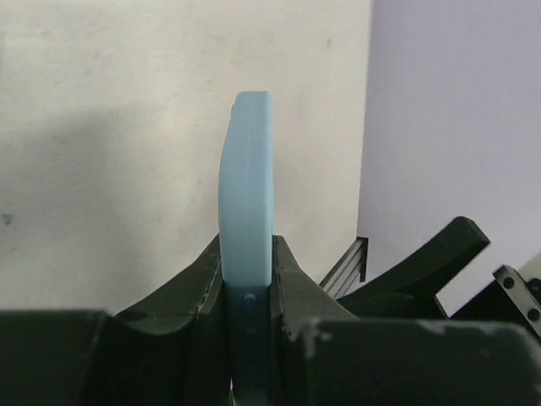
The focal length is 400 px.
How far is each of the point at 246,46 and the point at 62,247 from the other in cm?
20.3

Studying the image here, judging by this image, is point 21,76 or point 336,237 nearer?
point 21,76

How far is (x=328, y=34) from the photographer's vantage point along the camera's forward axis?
45.6 centimetres

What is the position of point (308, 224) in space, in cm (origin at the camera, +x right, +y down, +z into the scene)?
(4.6, 2.6, 48.6)

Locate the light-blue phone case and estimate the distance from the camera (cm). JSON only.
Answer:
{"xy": [246, 182], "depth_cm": 9.3}

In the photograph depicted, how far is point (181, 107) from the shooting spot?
0.824 feet

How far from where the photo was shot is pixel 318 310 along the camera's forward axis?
0.079 metres

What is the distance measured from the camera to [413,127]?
2.172 feet

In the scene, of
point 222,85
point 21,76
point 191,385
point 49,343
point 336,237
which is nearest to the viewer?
point 49,343

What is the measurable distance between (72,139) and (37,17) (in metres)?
0.053

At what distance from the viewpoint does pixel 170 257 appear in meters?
0.264

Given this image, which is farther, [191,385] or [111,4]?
[111,4]

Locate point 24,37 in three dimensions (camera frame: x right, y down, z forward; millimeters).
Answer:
(-101, -68, 160)

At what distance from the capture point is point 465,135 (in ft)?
2.076

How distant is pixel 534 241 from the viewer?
645 mm

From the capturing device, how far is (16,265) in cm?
17.2

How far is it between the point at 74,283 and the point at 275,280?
14.4 centimetres

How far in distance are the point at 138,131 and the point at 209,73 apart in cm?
7.6
